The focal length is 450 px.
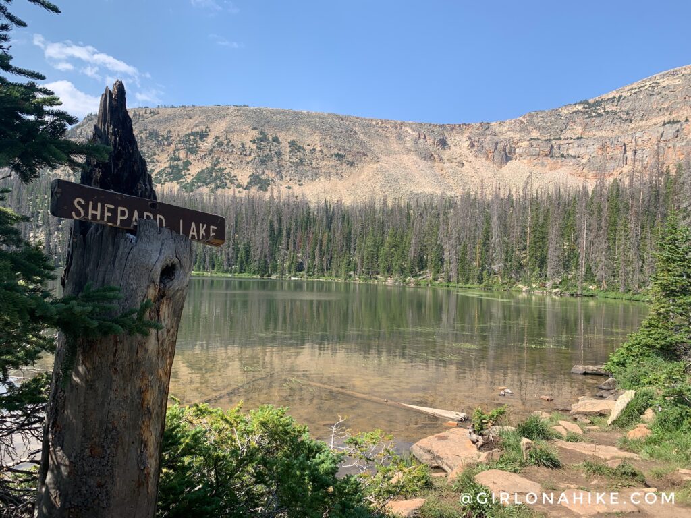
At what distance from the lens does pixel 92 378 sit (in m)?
2.61

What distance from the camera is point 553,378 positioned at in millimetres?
14336

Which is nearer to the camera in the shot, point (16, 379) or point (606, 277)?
point (16, 379)

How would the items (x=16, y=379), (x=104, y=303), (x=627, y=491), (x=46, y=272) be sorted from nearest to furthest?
(x=104, y=303), (x=46, y=272), (x=627, y=491), (x=16, y=379)

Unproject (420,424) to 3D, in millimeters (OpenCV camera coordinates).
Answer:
(1656, 3647, 9945)

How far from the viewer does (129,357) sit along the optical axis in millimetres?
2652

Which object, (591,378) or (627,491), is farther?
(591,378)

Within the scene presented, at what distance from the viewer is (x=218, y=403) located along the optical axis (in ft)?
35.5

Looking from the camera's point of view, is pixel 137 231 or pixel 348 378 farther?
pixel 348 378

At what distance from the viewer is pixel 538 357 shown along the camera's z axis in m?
17.7

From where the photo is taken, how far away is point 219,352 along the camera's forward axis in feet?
55.5

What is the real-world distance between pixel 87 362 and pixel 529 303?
1837 inches

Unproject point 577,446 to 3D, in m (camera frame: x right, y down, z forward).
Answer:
(3.62, 2.93, 7.05)

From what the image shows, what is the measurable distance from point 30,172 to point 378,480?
448cm

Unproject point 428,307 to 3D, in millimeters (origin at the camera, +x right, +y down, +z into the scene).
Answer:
(6930, 4012, 37562)

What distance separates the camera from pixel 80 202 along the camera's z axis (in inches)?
106

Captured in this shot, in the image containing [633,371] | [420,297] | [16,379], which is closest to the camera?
[16,379]

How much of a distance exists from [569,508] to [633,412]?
4.74m

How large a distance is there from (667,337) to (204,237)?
40.3 feet

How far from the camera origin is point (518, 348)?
64.4 ft

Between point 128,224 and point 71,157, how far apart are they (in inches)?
64.5

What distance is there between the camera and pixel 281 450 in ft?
13.6

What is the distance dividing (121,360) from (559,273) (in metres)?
73.6
